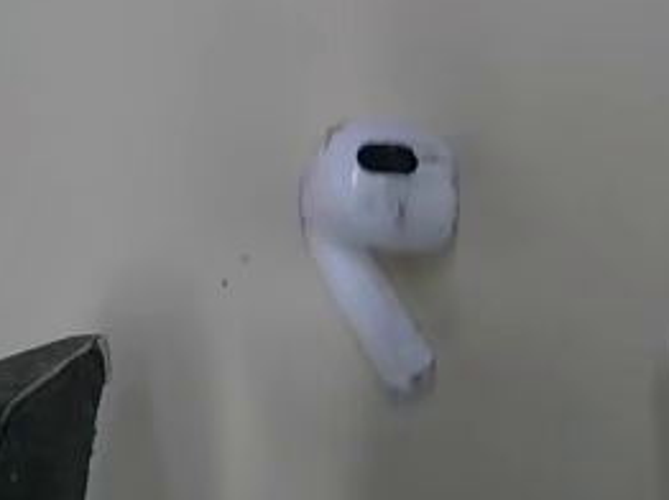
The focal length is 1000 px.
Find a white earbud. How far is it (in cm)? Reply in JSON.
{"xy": [381, 182], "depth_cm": 10.8}
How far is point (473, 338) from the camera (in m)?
0.115
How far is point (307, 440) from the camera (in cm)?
11.7
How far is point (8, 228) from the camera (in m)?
0.113
